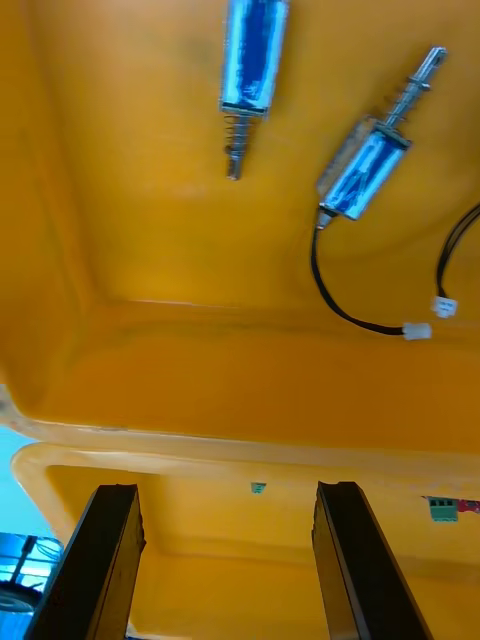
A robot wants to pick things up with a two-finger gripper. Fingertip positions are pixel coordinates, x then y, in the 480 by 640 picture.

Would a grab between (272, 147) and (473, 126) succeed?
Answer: Yes

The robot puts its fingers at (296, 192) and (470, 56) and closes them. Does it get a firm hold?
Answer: No

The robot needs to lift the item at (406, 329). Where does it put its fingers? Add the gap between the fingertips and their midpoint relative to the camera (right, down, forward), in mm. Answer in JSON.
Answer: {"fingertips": [[280, 196], [414, 195]], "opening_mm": 47, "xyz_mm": [42, -41, 141]}

